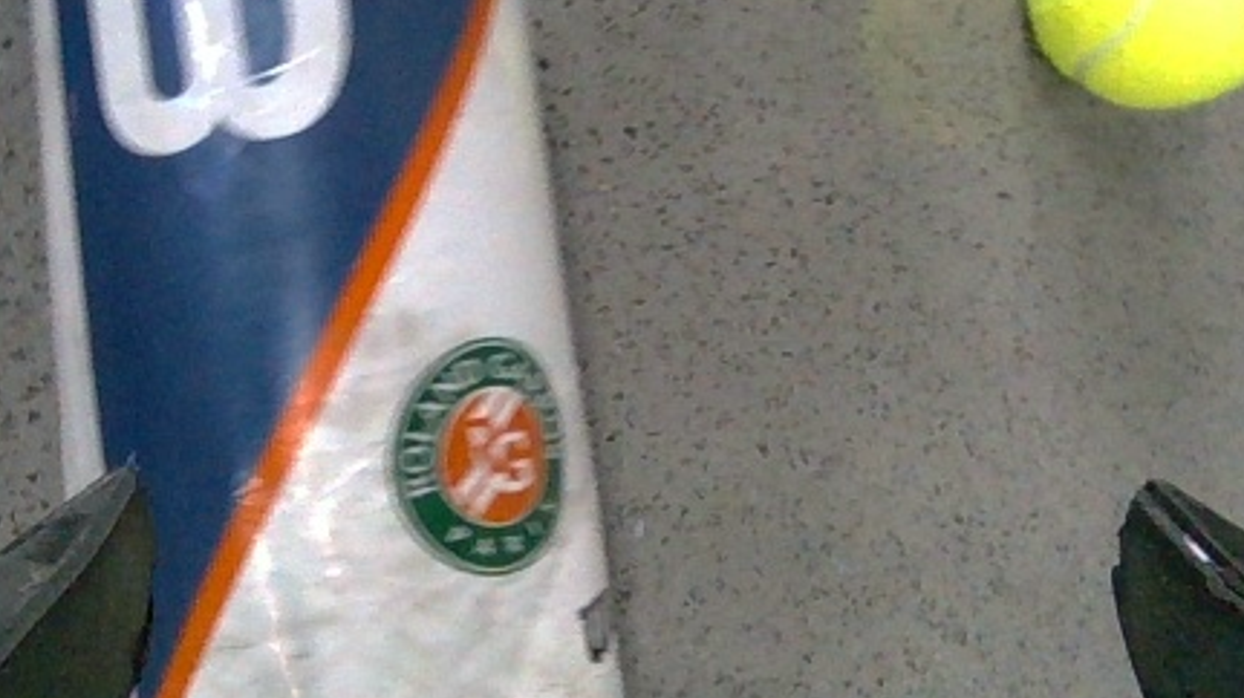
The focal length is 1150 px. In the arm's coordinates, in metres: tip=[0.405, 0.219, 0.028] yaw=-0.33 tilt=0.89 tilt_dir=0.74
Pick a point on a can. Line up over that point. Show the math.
Can: at (307, 263)
Going straight down, the gripper lands at: (393, 508)
Error right in the picture ~ -0.014 m
Error up in the picture ~ 0.028 m
Picture right, in the arm's axes = (cos(yaw), sin(yaw)) = (cos(-0.33), sin(-0.33)) = (0.946, -0.324)
Picture up, in the arm's axes = (-sin(yaw), cos(yaw)) = (0.324, 0.946)
Move = error right * picture right + error up * picture up = -0.014 * (0.946, -0.324) + 0.028 * (0.324, 0.946) = (-0.004, 0.031) m
New position = tip + move = (0.405, 0.219) + (-0.004, 0.031) = (0.401, 0.250) m
Length of the move = sqrt((-0.004)**2 + 0.031**2) = 0.031 m
Already lined up (within 0.02 m)? 0.031 >= 0.02, so no
